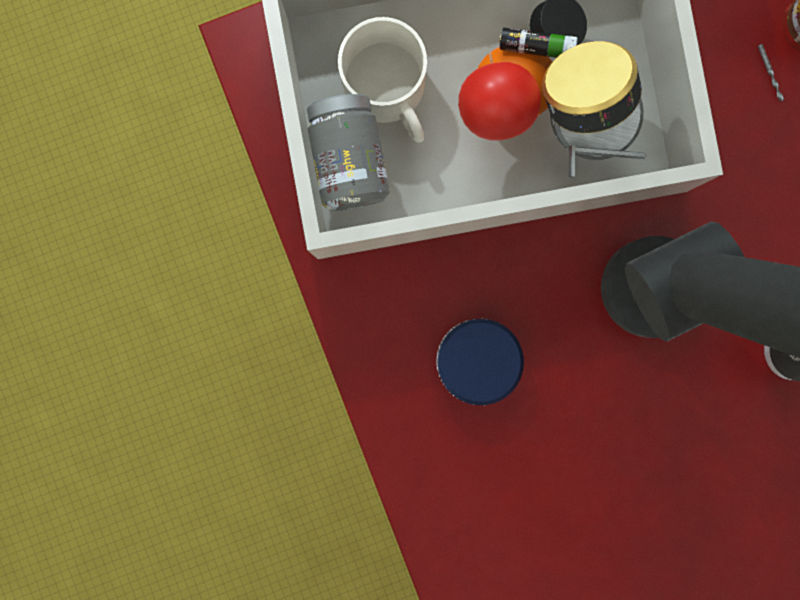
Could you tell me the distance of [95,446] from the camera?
1950 mm

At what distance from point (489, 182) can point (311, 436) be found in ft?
3.292

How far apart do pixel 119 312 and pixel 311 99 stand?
1.025 meters

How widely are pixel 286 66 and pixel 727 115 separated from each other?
452 millimetres

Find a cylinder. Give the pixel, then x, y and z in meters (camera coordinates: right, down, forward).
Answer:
(560, 19), at (0.152, -0.266, 0.990)

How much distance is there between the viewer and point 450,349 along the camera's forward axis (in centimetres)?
101.9

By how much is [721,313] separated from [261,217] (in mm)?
1309

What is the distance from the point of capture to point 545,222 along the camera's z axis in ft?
3.469

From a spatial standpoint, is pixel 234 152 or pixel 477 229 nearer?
pixel 477 229

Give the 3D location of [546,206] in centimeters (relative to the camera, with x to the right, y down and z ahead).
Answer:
(13.2, -8.4, 93.7)

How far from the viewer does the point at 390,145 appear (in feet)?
3.466

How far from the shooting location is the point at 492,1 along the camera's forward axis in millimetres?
1061

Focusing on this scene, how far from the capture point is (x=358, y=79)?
1054 mm

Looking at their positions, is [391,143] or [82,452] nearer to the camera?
[391,143]

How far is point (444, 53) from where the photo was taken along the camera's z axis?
105.9 centimetres

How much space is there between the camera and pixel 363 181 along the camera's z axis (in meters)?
0.930

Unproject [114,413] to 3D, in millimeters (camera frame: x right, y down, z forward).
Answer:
(-535, 213, 1952)

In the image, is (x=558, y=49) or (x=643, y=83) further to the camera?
(x=643, y=83)
